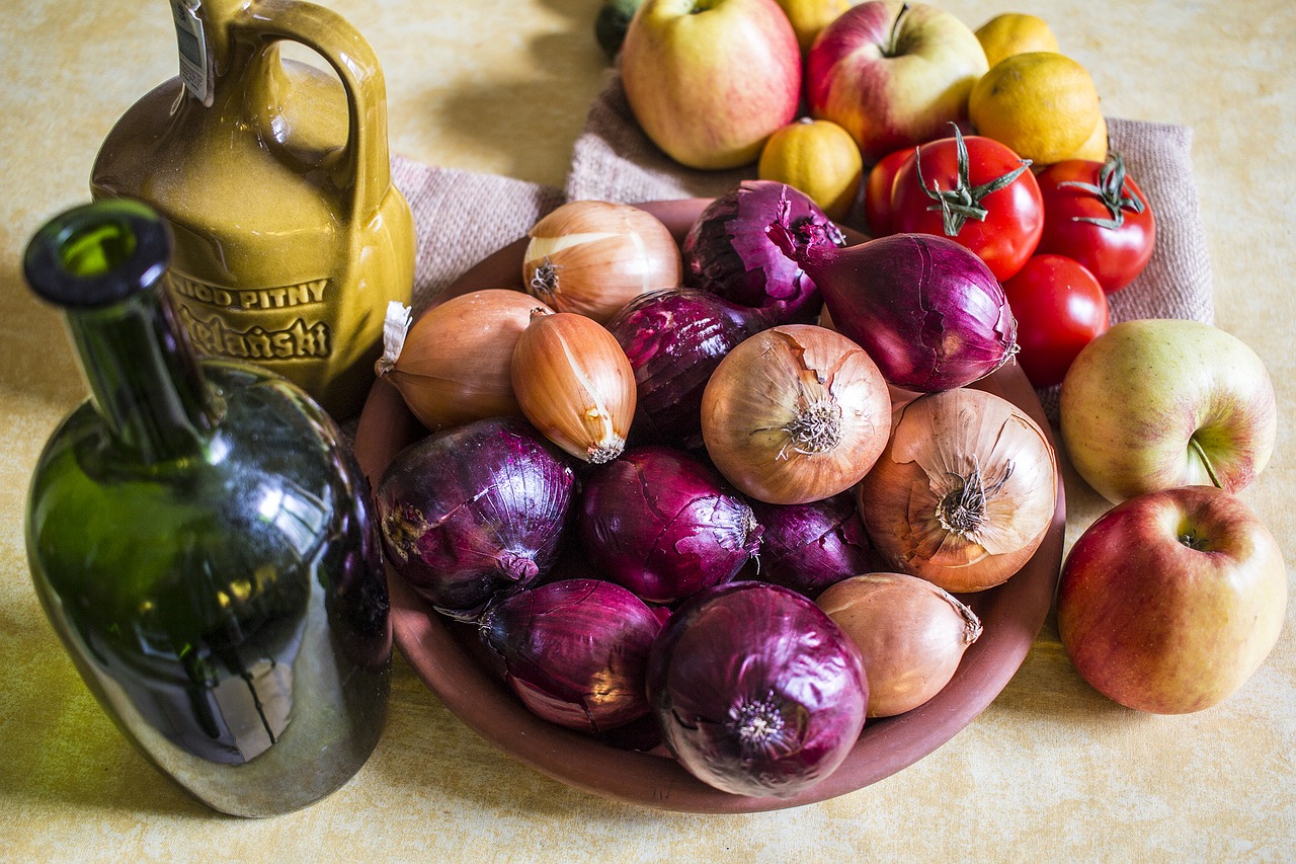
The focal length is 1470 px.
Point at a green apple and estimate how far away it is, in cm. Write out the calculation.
Pixel: (1166, 409)
Opposite edges: (1060, 411), (1276, 406)
Size in pixels = sqrt((1276 - 1060)**2 + (411 - 406)**2) = 216 px
True size ~ 8.4 cm
Depth = focal length * true size / size in pixels = 1470 * 8.4 / 216 = 57.2 cm
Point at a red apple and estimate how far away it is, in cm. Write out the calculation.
Pixel: (1171, 599)
Opposite edges: (1081, 676), (1263, 523)
Size in pixels = sqrt((1263 - 1081)**2 + (676 - 523)**2) = 238 px
True size ~ 8.3 cm
Depth = focal length * true size / size in pixels = 1470 * 8.3 / 238 = 51.3 cm
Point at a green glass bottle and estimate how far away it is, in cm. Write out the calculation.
Pixel: (205, 537)
Opposite edges: (75, 211), (304, 802)
Size in pixels = sqrt((304 - 75)**2 + (802 - 211)**2) = 634 px
True size ~ 18.2 cm
Depth = focal length * true size / size in pixels = 1470 * 18.2 / 634 = 42.2 cm
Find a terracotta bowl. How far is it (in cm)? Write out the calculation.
Pixel: (651, 771)
Opposite edges: (392, 583), (1008, 678)
Size in pixels = sqrt((1008 - 392)**2 + (678 - 583)**2) = 623 px
True size ~ 20.9 cm
Depth = focal length * true size / size in pixels = 1470 * 20.9 / 623 = 49.3 cm
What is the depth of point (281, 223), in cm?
53.5
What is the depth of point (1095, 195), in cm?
65.3
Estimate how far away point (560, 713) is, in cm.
48.5
